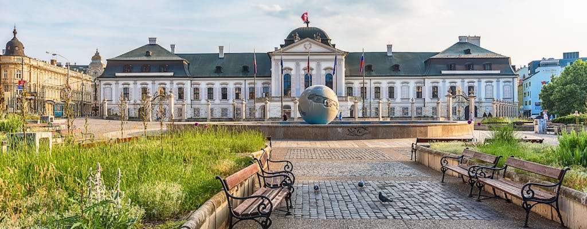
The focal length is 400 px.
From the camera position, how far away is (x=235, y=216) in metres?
4.36

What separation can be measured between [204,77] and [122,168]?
50.8 m

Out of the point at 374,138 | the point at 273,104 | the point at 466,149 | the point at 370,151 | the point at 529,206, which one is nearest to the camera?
the point at 529,206

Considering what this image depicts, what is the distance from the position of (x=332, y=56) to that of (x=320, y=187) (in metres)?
44.9

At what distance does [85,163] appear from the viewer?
5.33 m

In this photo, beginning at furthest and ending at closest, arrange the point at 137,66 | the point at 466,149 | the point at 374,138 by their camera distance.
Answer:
the point at 137,66, the point at 374,138, the point at 466,149

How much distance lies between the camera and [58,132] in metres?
12.7

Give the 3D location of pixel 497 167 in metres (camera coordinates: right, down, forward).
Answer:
(3.73, 0.97, 7.27)

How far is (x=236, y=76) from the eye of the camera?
180ft

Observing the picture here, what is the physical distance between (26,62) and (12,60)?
227 centimetres

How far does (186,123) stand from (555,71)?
82091mm

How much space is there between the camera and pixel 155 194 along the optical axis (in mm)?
4379

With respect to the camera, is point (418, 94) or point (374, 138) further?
point (418, 94)

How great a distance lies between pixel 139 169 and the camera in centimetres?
557

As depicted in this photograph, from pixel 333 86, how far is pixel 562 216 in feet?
151

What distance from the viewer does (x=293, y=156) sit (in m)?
12.4

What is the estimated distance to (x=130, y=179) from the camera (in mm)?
5008

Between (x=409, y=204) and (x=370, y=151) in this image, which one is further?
(x=370, y=151)

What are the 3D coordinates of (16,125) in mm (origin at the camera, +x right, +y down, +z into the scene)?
(-8991, 363, 12906)

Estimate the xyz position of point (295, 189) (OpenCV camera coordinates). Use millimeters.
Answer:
(38, 1399, 7438)

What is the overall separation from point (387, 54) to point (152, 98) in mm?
34942

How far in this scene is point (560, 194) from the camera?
17.2 feet

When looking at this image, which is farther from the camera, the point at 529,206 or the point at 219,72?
the point at 219,72
